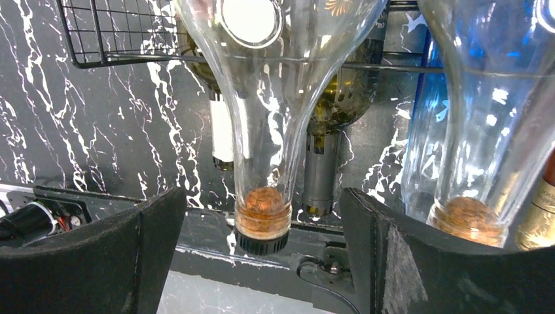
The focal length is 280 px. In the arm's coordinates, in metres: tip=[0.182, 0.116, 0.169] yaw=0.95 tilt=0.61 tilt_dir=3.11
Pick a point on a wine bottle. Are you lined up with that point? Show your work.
Wine bottle: pixel (343, 103)
Going straight down, the gripper lands at: (263, 193)
Error right in the image ≈ 0.027 m
Error up in the image ≈ 0.034 m
Image right, in the arm's axes = (cos(yaw), sin(yaw)) = (cos(0.95), sin(0.95)) = (0.582, 0.813)
Image up, in the arm's axes = (-sin(yaw), cos(yaw)) = (-0.813, 0.582)
Move = error right × image right + error up × image up = 0.027 × (0.582, 0.813) + 0.034 × (-0.813, 0.582) = (-0.012, 0.042) m
New position = tip + move = (0.182, 0.116) + (-0.012, 0.042) = (0.170, 0.158) m
Length of the move = √((-0.012)² + 0.042²) = 0.044 m
Lined up (within 0.02 m)? 0.044 ≥ 0.02, so no
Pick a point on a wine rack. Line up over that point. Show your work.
Wine rack: pixel (120, 32)
Going straight down, the gripper lands at: (263, 193)
Error right in the image ≈ -0.241 m
Error up in the image ≈ 0.087 m
Image right, in the arm's axes = (cos(yaw), sin(yaw)) = (cos(0.95), sin(0.95)) = (0.582, 0.813)
Image up, in the arm's axes = (-sin(yaw), cos(yaw)) = (-0.813, 0.582)
Move = error right × image right + error up × image up = -0.241 × (0.582, 0.813) + 0.087 × (-0.813, 0.582) = (-0.211, -0.145) m
New position = tip + move = (0.182, 0.116) + (-0.211, -0.145) = (-0.029, -0.029) m
Length of the move = √((-0.211)² + (-0.145)²) = 0.256 m
Lined up before moving (within 0.02 m)? 0.256 ≥ 0.02, so no
